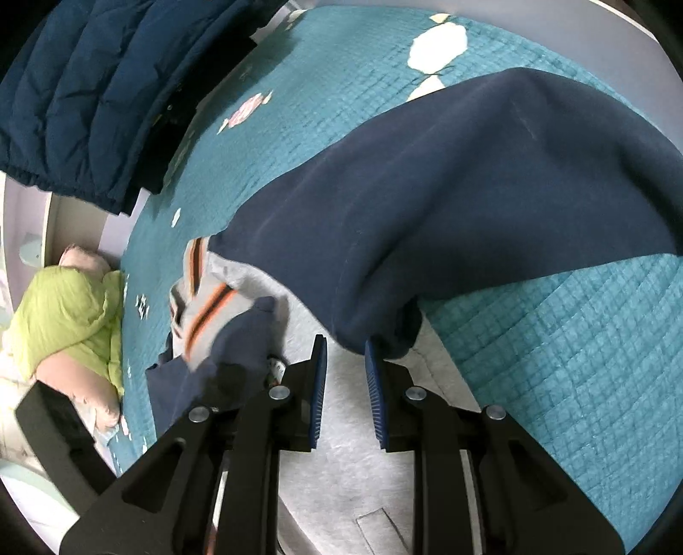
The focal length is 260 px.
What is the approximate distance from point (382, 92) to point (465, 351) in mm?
269

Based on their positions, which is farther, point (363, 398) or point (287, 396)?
point (363, 398)

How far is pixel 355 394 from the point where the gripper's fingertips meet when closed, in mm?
58

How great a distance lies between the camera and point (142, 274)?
604 millimetres

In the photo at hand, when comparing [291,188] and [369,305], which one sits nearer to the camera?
[369,305]

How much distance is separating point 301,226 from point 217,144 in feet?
1.38

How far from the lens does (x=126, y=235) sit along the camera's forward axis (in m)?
0.82

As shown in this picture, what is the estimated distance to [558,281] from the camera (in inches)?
4.96

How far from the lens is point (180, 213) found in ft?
1.64

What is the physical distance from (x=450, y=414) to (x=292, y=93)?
1.499 ft

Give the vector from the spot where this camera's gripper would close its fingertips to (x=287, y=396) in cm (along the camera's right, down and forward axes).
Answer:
(-1.8, 0.0, -5.3)

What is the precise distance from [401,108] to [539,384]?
0.815ft

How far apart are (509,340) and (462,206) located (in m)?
0.09

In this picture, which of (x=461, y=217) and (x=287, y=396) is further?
(x=461, y=217)

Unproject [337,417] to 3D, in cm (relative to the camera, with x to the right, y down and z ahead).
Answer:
(-0.4, 9.6, 16.9)

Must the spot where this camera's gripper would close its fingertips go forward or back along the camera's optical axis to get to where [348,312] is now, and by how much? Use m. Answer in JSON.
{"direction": "forward", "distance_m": 0.050}

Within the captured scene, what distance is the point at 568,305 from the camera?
0.393ft

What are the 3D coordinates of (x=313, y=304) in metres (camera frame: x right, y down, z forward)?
(-0.022, 0.018, 0.197)

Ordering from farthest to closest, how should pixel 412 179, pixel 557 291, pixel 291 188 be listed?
pixel 291 188, pixel 412 179, pixel 557 291

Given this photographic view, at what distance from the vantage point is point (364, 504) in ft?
0.48

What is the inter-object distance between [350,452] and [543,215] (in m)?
0.21

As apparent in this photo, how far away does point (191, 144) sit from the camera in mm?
599

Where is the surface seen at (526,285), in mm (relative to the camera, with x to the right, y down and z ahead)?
(115, 3, 138)

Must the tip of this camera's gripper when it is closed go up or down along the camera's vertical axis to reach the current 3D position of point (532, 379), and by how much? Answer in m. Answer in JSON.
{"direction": "down", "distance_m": 0.025}

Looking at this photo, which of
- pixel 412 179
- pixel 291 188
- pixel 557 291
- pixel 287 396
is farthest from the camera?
pixel 291 188

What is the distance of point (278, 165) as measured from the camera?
1.025 feet

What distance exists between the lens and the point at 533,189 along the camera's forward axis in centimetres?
13.7
